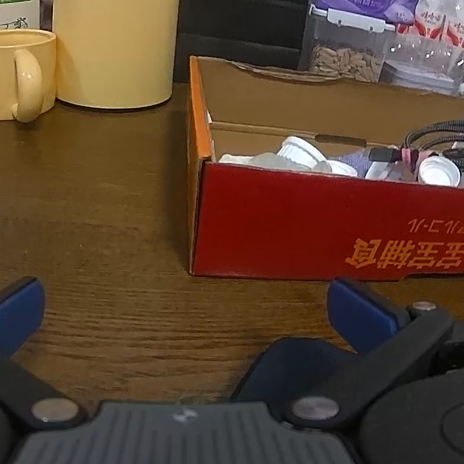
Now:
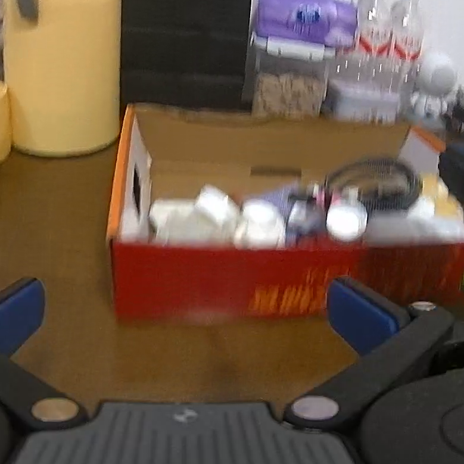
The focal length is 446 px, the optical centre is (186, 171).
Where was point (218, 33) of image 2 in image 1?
[277, 0]
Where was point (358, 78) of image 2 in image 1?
[411, 59]
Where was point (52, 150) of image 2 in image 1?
[101, 104]
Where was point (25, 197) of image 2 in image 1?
[73, 147]
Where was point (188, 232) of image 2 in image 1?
hidden
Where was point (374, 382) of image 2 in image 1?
on the gripper
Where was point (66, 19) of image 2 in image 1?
out of view
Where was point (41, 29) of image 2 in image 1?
out of view
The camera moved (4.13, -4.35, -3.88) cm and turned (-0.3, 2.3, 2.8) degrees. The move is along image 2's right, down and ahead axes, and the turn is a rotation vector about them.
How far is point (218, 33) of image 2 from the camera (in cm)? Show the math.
Same point in image 1: (277, 0)
Lens distortion: too large to triangulate
Depth ≈ 58.6 cm
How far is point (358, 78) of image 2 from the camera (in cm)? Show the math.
Same point in image 1: (411, 59)
Lens distortion: too large to triangulate
Depth ≈ 68.4 cm
